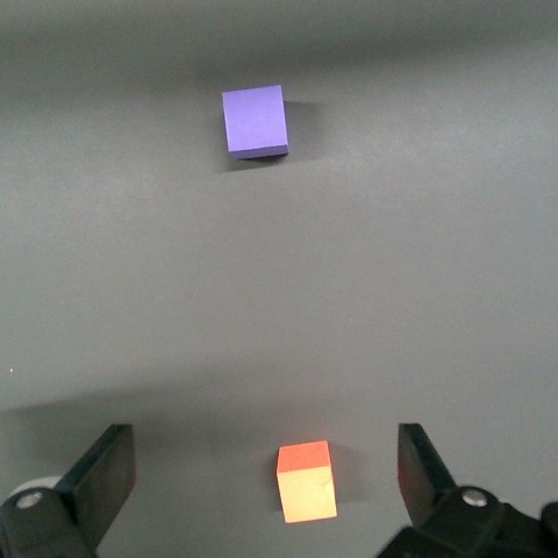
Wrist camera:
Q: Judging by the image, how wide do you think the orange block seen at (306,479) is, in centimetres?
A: 6.3 centimetres
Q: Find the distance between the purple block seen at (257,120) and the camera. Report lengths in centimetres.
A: 46.3 centimetres
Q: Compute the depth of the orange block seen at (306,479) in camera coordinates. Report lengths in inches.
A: 20.2 inches
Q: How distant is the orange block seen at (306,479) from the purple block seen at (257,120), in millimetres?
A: 400 millimetres
